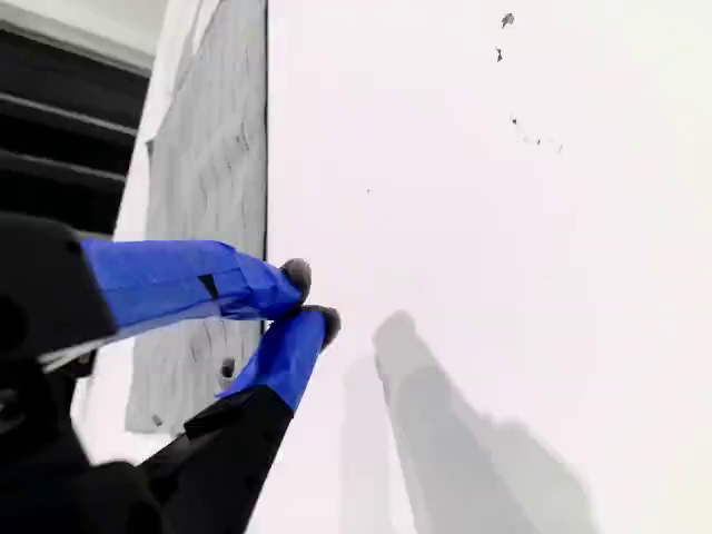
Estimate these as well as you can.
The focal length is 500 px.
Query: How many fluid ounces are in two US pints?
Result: 32 fluid ounces
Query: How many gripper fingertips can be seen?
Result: Two fingertips
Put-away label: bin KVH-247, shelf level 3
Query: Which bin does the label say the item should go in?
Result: The item should go in bin KVH-247.
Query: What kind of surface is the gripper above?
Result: It is above a smooth white surface with a few small dark marks.
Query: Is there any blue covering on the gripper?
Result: Yes, the gripper has a blue covering on it.
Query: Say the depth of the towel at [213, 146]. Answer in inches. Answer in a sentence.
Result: The towel at [213, 146] is at a depth of 14.0 in.
